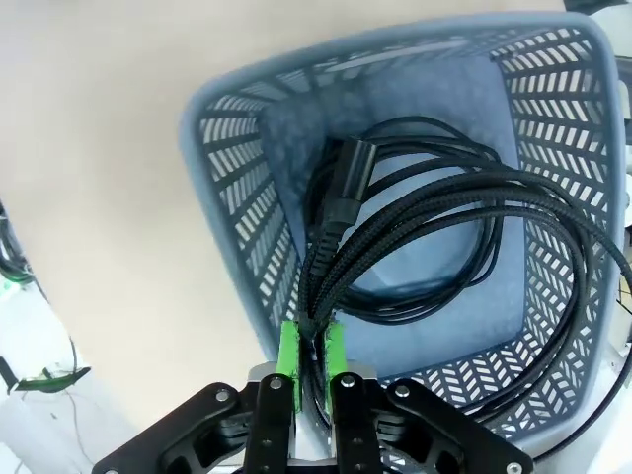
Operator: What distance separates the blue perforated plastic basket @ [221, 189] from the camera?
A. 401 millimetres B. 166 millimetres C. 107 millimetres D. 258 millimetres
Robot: B.
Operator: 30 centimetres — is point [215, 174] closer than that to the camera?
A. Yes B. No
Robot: A.
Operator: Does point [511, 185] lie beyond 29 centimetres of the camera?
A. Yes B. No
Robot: B.
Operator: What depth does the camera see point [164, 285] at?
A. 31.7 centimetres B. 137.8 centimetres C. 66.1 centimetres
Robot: A.
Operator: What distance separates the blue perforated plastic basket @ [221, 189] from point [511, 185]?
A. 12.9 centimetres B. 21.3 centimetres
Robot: A.
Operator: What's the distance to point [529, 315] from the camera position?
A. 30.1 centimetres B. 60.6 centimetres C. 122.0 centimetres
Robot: A.
